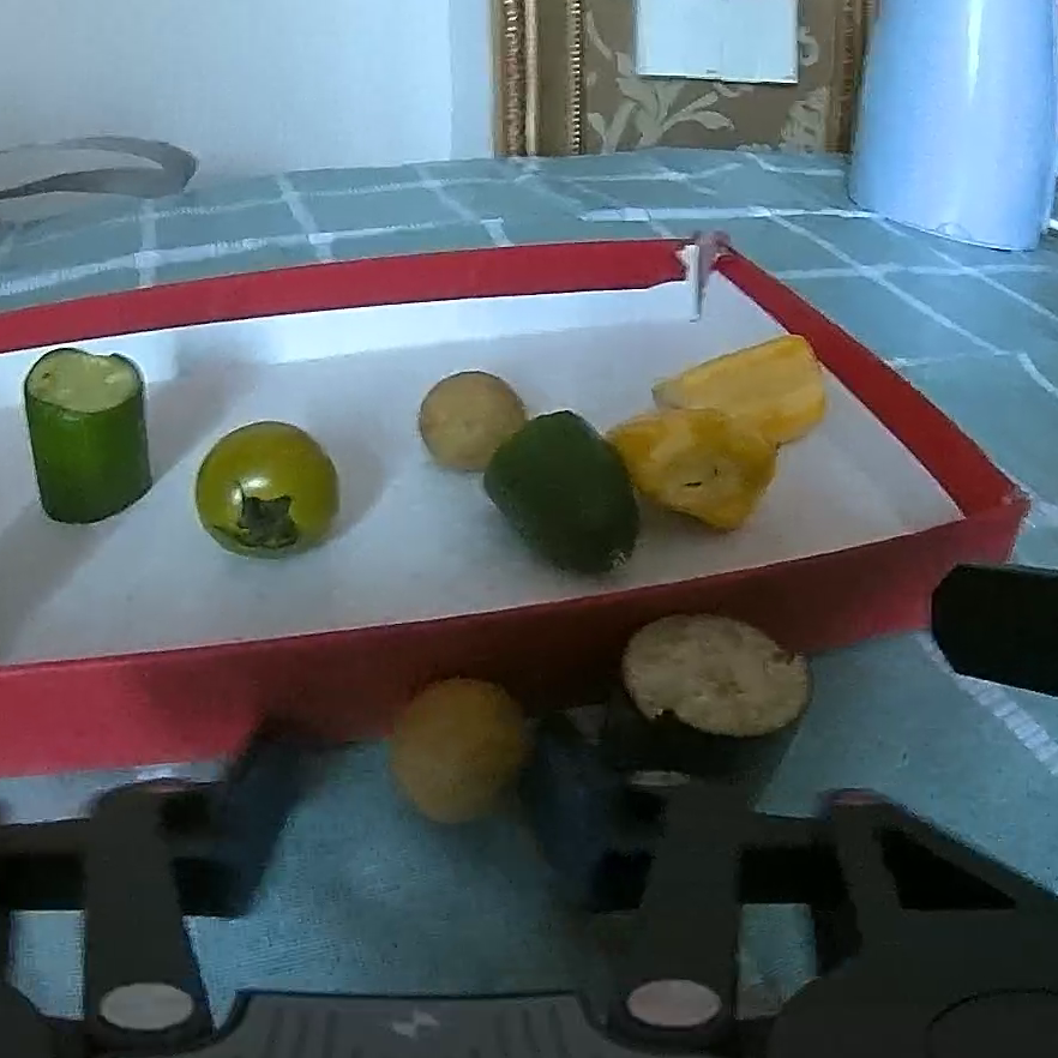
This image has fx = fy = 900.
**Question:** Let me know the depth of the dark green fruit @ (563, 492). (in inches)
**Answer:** Roughly 8.2 inches.

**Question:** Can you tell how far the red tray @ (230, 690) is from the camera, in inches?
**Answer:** About 6.3 inches from the camera.

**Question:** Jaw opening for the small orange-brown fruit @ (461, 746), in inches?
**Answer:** roughly 1.0 inches

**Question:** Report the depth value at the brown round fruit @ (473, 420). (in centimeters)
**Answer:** 24.2 centimeters.

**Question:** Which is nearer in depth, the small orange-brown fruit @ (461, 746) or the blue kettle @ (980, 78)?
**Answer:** I'd say the small orange-brown fruit.

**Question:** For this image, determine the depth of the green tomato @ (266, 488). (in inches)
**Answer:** It's 8.0 inches away.

